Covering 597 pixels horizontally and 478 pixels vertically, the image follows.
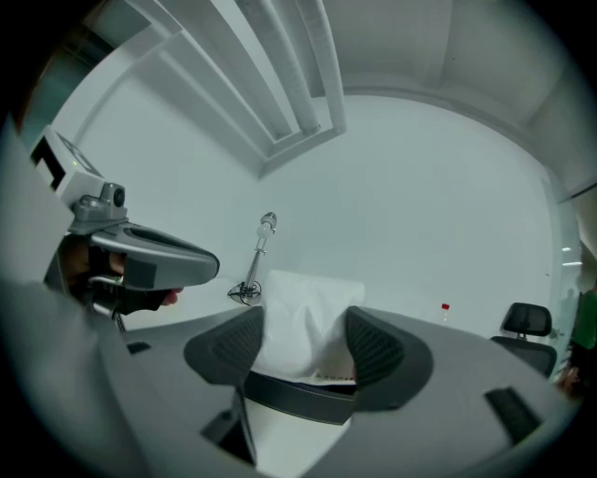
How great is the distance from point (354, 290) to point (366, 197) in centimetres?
68.9

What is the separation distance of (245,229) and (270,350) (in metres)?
0.89

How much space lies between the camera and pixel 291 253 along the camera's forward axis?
29.49 inches

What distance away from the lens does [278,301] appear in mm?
100

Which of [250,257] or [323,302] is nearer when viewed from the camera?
[323,302]

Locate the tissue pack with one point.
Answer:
[307,322]

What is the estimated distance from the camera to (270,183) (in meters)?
0.91

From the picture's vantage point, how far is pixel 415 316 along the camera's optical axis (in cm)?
48.4

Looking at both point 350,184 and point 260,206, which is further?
point 260,206

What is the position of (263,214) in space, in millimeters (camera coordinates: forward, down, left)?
(870, -146, 231)

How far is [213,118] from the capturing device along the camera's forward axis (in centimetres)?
53.7

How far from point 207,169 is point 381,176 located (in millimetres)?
921

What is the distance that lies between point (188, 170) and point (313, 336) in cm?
78.4

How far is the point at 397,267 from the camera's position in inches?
21.97

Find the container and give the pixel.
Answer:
(299,396)

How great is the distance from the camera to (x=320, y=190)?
2.522 feet

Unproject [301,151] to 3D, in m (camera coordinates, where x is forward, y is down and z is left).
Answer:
(0.883, -0.589, -0.013)

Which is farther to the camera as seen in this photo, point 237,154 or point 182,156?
point 237,154

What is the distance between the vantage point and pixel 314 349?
0.270 ft
